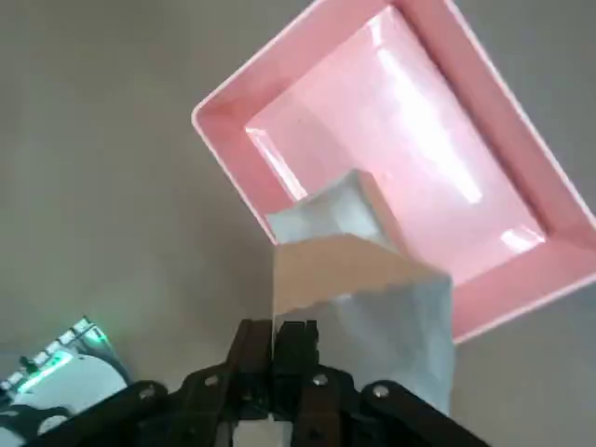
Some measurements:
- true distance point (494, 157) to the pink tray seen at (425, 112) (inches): 3.5
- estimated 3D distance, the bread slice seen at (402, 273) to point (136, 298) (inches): Not in view.
